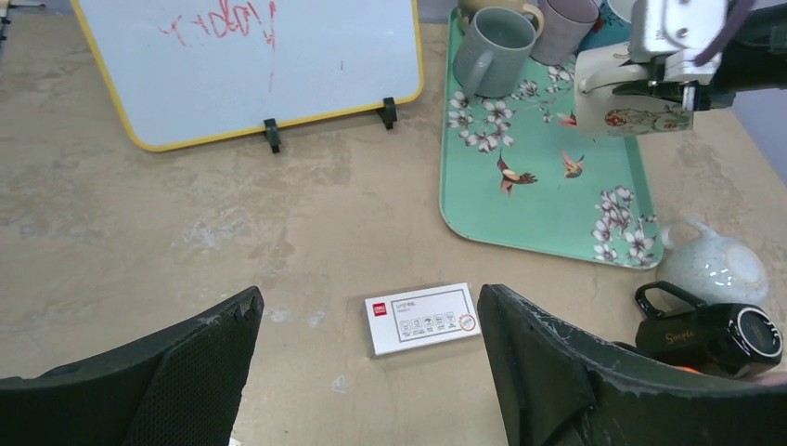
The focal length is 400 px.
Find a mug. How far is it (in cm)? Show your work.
Location: (493, 55)
Opposite edges: (462, 41), (522, 68)
Size in pixels = sqrt((522 - 462)^2 + (68 - 41)^2) = 66 px
Physical size: about 9.0 cm
Distance from the camera = focal length * physical size / size in pixels = 400 * 9.0 / 66 = 54.5 cm
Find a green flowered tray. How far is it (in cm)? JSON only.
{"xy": [545, 192], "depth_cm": 53.8}
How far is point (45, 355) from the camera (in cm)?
35.0
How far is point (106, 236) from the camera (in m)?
0.41
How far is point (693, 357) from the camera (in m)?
0.41
